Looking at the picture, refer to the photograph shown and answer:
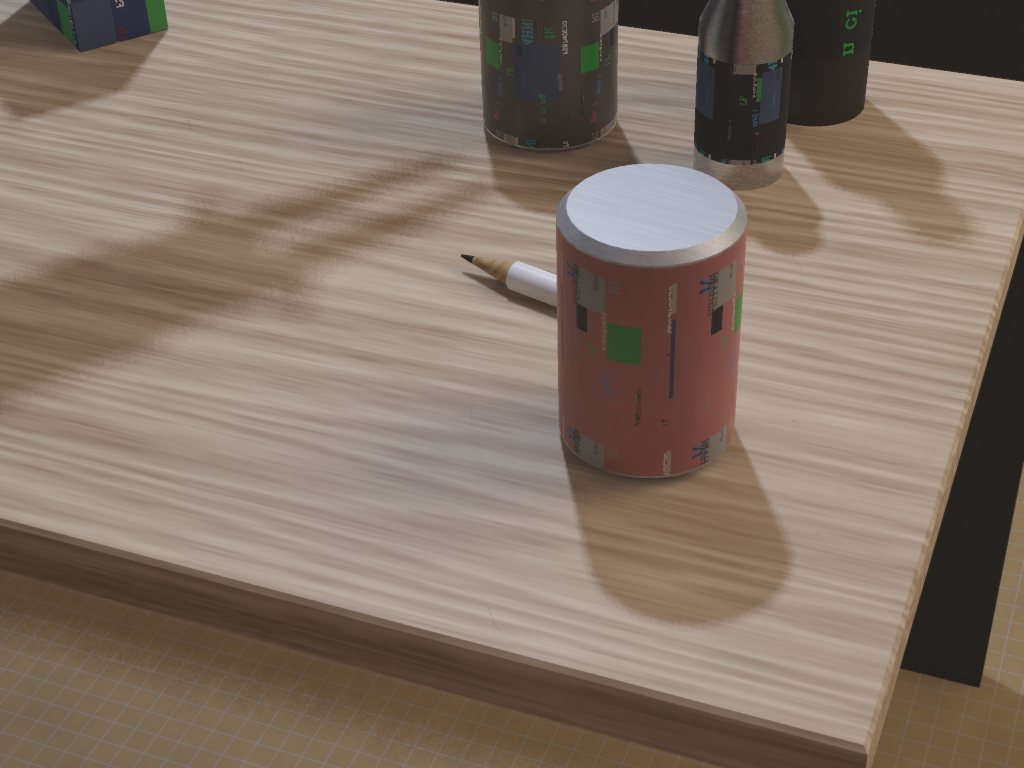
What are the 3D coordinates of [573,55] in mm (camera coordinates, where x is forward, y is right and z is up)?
(886, 32, 170)

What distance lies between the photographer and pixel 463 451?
71.8 centimetres

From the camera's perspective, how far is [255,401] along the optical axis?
750mm

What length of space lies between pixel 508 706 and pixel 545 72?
1.242ft

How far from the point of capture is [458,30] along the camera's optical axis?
1.050 metres

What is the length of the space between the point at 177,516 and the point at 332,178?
0.900 ft

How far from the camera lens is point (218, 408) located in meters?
0.747

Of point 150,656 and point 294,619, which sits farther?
point 150,656

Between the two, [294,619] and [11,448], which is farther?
[11,448]

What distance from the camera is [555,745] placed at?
1.654 meters

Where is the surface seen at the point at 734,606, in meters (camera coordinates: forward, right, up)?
(0.639, 0.083, -0.083)

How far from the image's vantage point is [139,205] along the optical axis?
890mm

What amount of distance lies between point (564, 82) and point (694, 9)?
0.535 metres

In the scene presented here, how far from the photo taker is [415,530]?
2.227 ft

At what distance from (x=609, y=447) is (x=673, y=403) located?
3.5 centimetres

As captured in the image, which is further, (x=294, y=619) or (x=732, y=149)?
(x=732, y=149)

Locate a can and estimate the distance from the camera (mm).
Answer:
[649,318], 648 mm

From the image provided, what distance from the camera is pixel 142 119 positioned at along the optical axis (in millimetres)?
967
